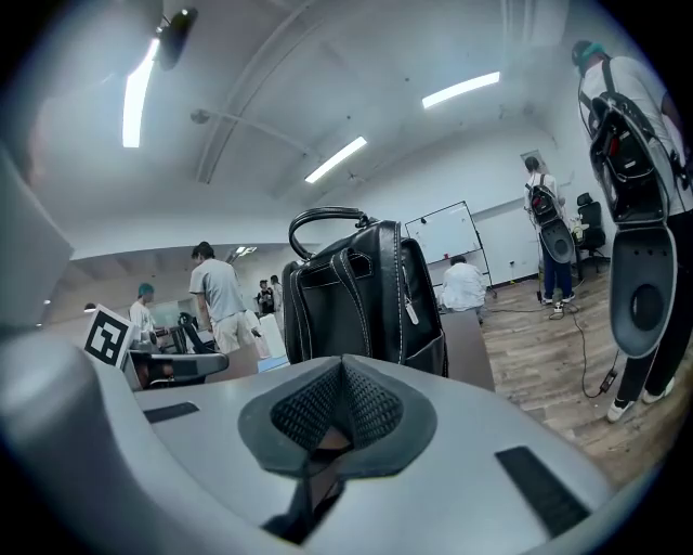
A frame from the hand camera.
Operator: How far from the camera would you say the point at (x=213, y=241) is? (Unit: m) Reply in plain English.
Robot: About 2.39 meters from the camera.
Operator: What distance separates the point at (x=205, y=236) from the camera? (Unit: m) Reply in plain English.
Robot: That's 2.27 meters.
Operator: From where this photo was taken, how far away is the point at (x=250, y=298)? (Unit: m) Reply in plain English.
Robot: It's about 5.30 meters away.
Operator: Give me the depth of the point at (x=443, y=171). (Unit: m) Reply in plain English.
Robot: Roughly 2.66 meters.
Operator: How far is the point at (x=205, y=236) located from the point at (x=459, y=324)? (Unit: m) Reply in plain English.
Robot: Roughly 3.43 meters.
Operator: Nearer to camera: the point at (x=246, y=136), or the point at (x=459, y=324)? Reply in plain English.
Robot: It looks like the point at (x=459, y=324) is nearer.
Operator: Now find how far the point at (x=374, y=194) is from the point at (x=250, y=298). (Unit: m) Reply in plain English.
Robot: They're about 5.16 meters apart.
